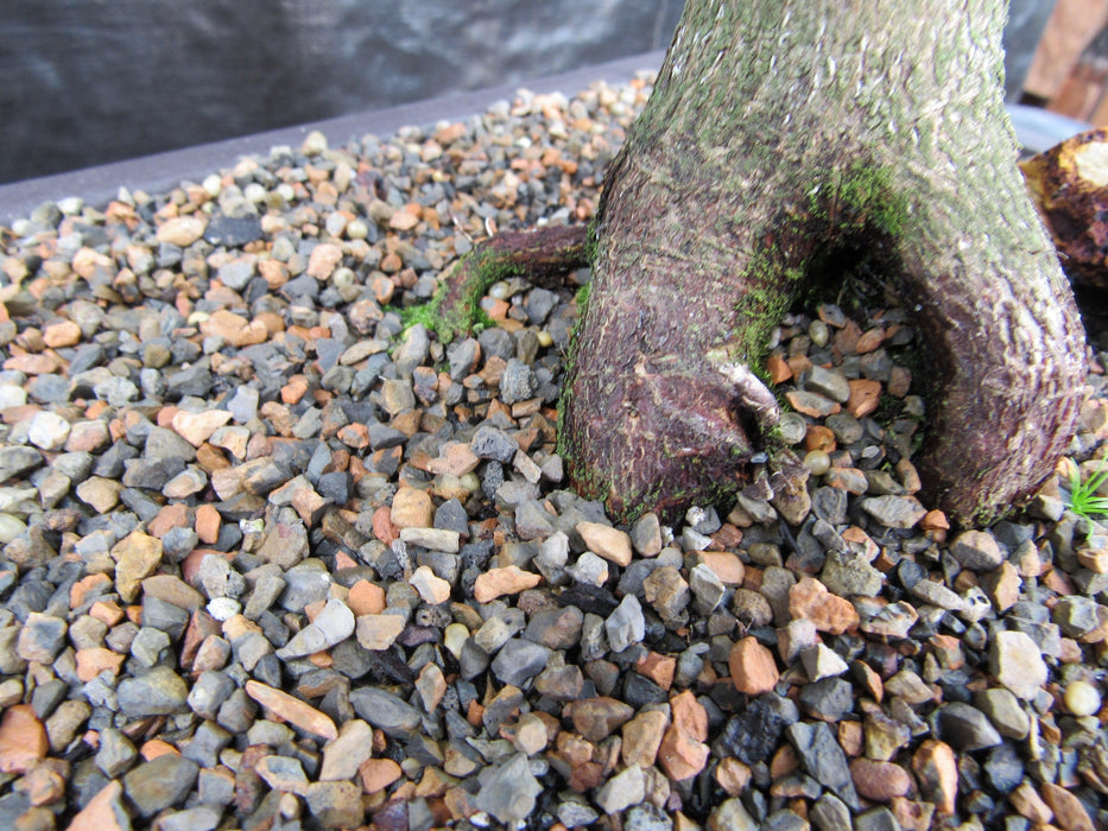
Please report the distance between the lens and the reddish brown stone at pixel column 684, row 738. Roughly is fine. 12 centimetres.
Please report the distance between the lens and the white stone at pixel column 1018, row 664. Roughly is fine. 13 centimetres.
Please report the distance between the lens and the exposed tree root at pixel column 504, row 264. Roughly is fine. 18 centimetres.
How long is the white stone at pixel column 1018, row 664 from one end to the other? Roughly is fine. 1 centimetre.
